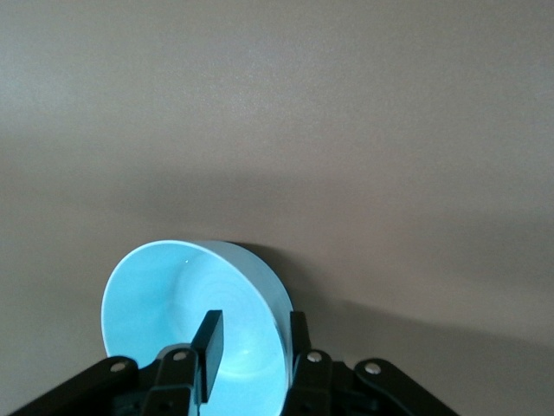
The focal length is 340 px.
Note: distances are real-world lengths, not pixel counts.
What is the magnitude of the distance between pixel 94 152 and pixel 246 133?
12.3 cm

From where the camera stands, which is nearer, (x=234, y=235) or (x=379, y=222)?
(x=379, y=222)

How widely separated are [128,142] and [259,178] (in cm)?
10.1

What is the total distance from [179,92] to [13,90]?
0.159 m

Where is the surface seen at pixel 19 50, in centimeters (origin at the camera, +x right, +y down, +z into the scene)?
(-19.8, -12.1, 25.3)

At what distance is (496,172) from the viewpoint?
0.505 feet

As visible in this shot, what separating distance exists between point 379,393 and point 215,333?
2.97 inches

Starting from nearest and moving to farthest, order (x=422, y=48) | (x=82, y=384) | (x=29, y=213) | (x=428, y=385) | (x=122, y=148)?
(x=82, y=384)
(x=422, y=48)
(x=428, y=385)
(x=122, y=148)
(x=29, y=213)

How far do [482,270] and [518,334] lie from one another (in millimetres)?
35

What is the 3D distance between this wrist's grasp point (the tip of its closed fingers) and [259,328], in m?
0.047

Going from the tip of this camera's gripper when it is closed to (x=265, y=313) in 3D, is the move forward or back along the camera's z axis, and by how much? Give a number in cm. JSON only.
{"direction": "forward", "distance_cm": 4.2}

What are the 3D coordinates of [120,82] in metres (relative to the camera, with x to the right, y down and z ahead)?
(-0.107, -0.085, 0.224)

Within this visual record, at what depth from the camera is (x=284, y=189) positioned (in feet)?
0.633

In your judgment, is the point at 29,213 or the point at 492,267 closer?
the point at 492,267

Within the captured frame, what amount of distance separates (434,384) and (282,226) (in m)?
0.119

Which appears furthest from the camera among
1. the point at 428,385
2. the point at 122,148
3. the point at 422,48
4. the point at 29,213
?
the point at 29,213

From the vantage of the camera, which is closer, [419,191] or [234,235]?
[419,191]

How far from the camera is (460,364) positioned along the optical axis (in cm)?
17.2

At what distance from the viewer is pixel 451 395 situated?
177 millimetres

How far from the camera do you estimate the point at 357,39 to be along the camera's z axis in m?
0.166

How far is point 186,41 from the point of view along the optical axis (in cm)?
20.1

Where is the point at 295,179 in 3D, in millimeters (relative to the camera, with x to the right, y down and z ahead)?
(9, -17, 190)

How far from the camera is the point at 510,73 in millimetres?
146

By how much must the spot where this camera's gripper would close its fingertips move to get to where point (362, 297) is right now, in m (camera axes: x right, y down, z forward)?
(0.057, -0.011, 0.022)

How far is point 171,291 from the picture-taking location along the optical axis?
230 millimetres

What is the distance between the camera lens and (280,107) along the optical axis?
18.6cm

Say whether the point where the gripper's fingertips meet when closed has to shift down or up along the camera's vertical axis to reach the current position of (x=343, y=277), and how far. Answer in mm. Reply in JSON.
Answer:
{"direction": "up", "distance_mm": 21}
